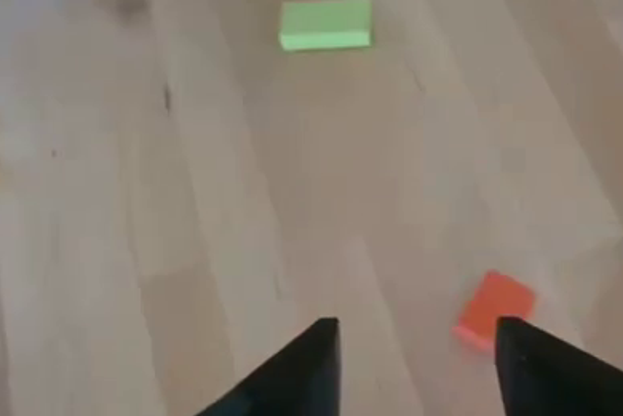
Q: Pushing the red block located at column 505, row 298 from its left side in the image, would it travel toward the middle or the edge of the photo?
A: the edge
Q: If the red block located at column 505, row 298 is going to bump into the light green block located at column 328, row 24 by moving sideways, it has to move which way in the picture, left or right?
A: left
